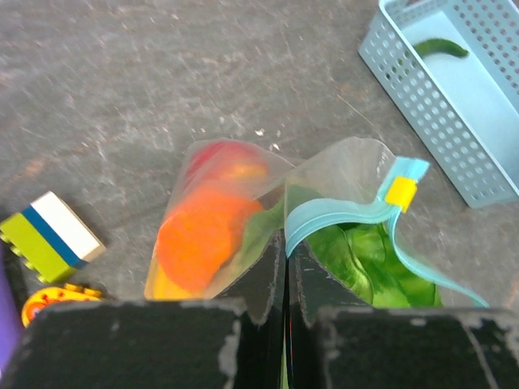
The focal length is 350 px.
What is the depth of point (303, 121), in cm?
43.4
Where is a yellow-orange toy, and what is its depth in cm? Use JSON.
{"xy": [59, 292], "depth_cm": 29.0}
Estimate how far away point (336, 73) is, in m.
0.468
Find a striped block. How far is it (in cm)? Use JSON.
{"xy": [50, 238], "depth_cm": 29.7}
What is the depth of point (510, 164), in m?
0.507
